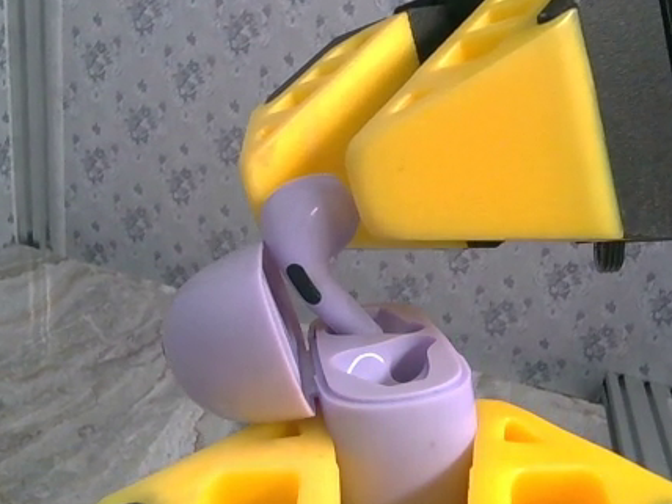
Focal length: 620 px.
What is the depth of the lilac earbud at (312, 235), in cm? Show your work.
True span ≈ 2.4 cm
Endpoints: (301, 177), (331, 329)
Apparent span = √((331 − 301)² + (329 − 177)²) = 155 px
Depth = focal length × true span ÷ apparent span = 620 × 2.4 ÷ 155 = 9.6 cm
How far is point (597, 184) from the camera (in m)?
0.092
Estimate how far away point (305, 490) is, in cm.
6.7
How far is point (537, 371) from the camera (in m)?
0.730
